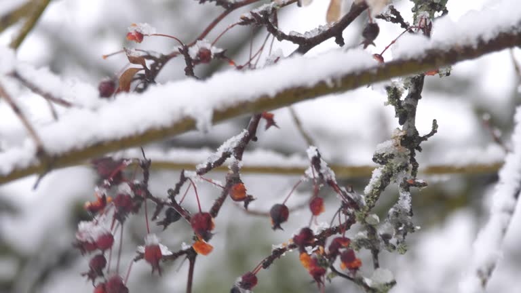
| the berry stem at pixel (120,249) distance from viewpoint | 38.5 centimeters |
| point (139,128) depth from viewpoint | 30.3 centimeters |
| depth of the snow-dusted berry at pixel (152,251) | 37.3 centimeters |
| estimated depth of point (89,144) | 30.2 centimeters |
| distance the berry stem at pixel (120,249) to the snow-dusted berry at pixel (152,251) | 2.1 centimeters |
